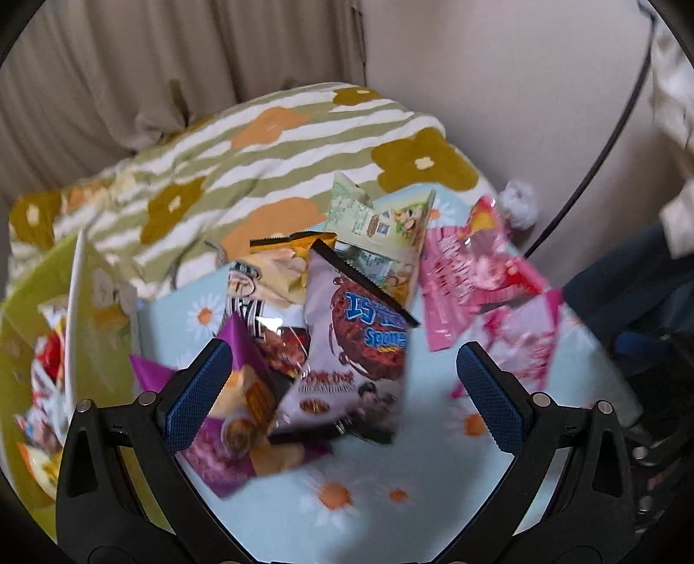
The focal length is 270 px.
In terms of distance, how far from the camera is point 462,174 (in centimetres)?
54.2

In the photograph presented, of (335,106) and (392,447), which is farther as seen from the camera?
(335,106)

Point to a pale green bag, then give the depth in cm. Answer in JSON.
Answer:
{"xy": [381, 234], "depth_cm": 20.2}

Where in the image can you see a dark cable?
[613,136]

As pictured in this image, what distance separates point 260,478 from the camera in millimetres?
154

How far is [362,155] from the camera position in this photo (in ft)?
2.02

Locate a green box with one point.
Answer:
(26, 347)

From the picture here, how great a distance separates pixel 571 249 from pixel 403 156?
55.7 centimetres

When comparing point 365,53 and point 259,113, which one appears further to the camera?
point 365,53

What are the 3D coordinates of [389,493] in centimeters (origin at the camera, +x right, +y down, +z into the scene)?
(3.1, 16.5, 14.4)

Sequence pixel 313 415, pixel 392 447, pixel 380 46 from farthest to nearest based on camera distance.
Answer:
1. pixel 380 46
2. pixel 392 447
3. pixel 313 415

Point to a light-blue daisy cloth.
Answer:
[347, 512]

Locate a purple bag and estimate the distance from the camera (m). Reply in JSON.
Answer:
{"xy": [234, 434], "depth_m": 0.128}

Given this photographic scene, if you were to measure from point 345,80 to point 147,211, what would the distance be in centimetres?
101.3

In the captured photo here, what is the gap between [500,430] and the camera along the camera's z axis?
66 mm

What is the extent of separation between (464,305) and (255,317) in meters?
0.16

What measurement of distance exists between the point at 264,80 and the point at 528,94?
3.320 feet

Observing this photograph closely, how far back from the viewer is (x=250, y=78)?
0.84 meters

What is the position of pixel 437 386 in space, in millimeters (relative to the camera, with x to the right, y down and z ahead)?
(71, 92, 186)

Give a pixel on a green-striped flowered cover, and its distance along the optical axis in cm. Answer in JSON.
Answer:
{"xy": [269, 143], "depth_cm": 67.7}

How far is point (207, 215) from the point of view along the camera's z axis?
0.53 metres

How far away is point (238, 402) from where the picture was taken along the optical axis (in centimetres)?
13.3

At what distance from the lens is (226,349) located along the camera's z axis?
9.7 cm
